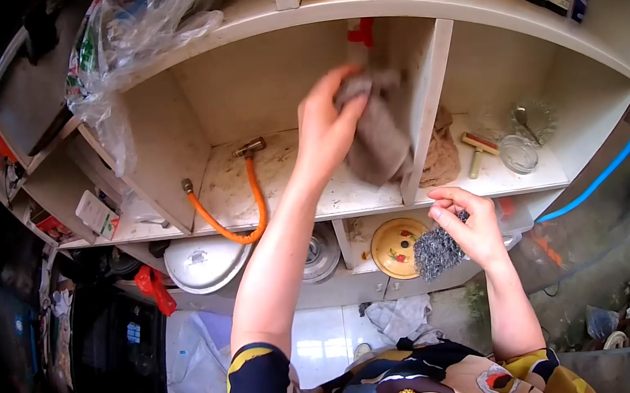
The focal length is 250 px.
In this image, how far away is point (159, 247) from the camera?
669 millimetres

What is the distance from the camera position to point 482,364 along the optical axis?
0.211 meters

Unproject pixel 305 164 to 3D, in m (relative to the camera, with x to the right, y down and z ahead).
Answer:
(-0.011, -0.035, 0.273)

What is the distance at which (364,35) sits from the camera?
0.350 m

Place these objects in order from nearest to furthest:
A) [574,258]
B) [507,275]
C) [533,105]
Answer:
[507,275]
[533,105]
[574,258]

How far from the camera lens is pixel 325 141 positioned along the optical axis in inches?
10.51

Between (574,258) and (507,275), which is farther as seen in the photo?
(574,258)

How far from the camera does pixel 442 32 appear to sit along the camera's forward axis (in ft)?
0.597

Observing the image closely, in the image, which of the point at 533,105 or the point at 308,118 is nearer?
the point at 308,118

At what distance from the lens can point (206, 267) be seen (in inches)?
23.65

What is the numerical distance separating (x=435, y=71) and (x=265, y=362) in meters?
0.369

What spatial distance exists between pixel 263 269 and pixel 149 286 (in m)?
0.695

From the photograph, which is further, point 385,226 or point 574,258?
point 574,258

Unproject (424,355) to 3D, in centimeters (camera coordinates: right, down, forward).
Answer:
(16.4, 25.4, 31.2)

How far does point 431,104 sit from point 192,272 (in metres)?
0.663

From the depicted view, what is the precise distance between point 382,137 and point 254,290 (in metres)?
0.248

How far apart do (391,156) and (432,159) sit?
17.6 cm

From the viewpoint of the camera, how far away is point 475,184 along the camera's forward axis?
0.445m

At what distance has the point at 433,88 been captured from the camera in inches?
9.37

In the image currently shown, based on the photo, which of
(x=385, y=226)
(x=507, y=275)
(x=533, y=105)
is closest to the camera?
(x=507, y=275)

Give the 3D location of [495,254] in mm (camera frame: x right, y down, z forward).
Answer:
(220, 71, 247)

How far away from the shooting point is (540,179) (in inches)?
16.32

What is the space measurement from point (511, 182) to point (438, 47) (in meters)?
0.408
